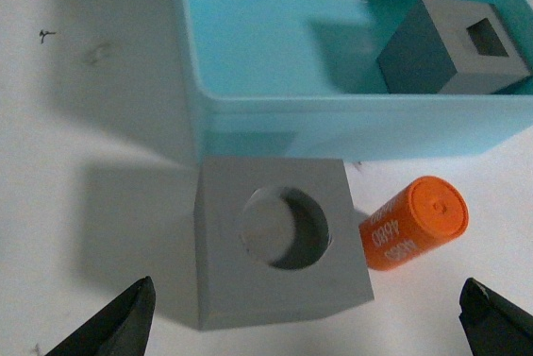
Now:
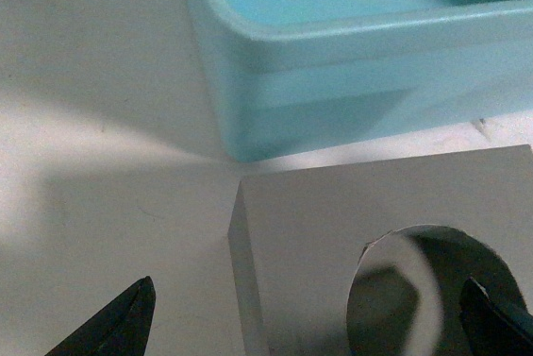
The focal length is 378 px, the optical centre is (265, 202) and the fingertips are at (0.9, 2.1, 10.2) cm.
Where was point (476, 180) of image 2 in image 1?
[312, 170]
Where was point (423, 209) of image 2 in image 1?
[284, 178]
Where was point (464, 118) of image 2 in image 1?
[348, 160]
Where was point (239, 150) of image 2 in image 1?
[205, 160]
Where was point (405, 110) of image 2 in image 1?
[303, 144]
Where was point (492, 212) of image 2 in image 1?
[318, 184]
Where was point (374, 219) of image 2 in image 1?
[261, 179]
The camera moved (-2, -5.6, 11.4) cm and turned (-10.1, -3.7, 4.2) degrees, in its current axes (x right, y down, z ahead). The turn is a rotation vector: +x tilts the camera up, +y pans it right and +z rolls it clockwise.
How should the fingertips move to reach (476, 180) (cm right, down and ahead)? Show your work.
Same point in image 1: (312, 170)
Lens distortion: small
Corrected for the turn = (312, 170) rotated by (10.1, 3.7, -4.2) degrees = (334, 96)
Disparity in x = 334 - 476 = -142 px
Pixels from centre = 334 - 265 = 69 px
Depth = (focal length * move right - pixels from centre * move ahead) / disparity = (378 * (-2) - 69 * 11.4) / (-142) = (-756 - 786.6) / (-142) = -1542.6 / (-142) = 10.9 cm
Right of the camera = (x - centre x) * depth / focal length = (476 - 265) * 10.9 / 378 = 6.1 cm
Down from the camera = (y - centre y) * depth / focal length = (180 - 202) * 10.9 / 378 = -0.6 cm
From the fingertips = (right, down, depth) - fingertips = (6.1, -0.6, 10.9) - (0.9, 2.1, 10.2) = (5.2, -2.7, 0.7) cm
Is that point where the fingertips would close? no
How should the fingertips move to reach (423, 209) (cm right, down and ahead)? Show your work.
Same point in image 1: (284, 178)
Lens distortion: small
Corrected for the turn = (284, 178) rotated by (10.1, 3.7, -4.2) degrees = (305, 107)
Disparity in x = 305 - 423 = -118 px
Pixels from centre = 305 - 265 = 40 px
Depth = (focal length * move right - pixels from centre * move ahead) / disparity = (378 * (-2) - 40 * 11.4) / (-118) = (-756 - 456) / (-118) = -1212 / (-118) = 10.3 cm
Right of the camera = (x - centre x) * depth / focal length = (423 - 265) * 10.3 / 378 = 4.3 cm
Down from the camera = (y - centre y) * depth / focal length = (209 - 202) * 10.3 / 378 = 0.2 cm
From the fingertips = (right, down, depth) - fingertips = (4.3, 0.2, 10.3) - (0.9, 2.1, 10.2) = (3.4, -1.9, 0.1) cm
Is that point where the fingertips would close? maybe
